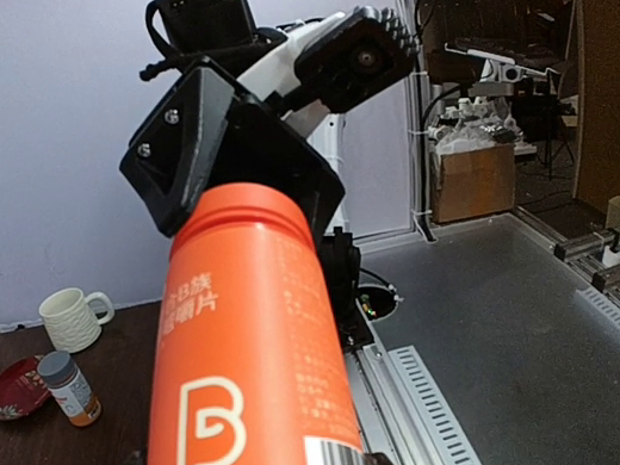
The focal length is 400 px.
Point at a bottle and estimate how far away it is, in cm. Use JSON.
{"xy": [255, 447], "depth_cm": 6.9}
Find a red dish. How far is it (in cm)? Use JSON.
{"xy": [19, 392], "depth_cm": 58.7}
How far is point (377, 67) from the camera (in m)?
0.162
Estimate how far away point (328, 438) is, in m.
0.073
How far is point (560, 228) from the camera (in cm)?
201.7
